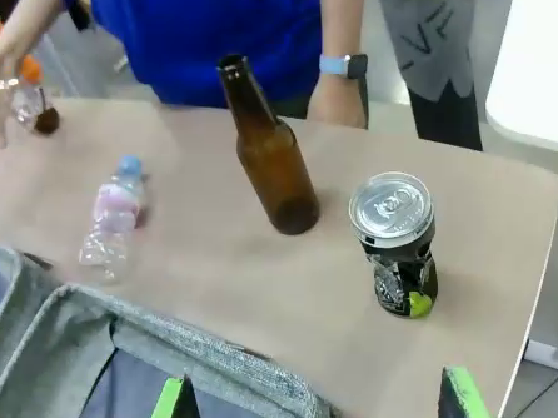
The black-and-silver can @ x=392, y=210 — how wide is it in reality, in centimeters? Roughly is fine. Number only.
5
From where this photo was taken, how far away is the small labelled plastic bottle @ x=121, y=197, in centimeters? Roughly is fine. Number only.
50
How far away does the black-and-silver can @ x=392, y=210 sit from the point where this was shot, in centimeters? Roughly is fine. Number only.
29
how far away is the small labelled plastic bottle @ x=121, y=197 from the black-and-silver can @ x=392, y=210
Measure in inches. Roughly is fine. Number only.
14
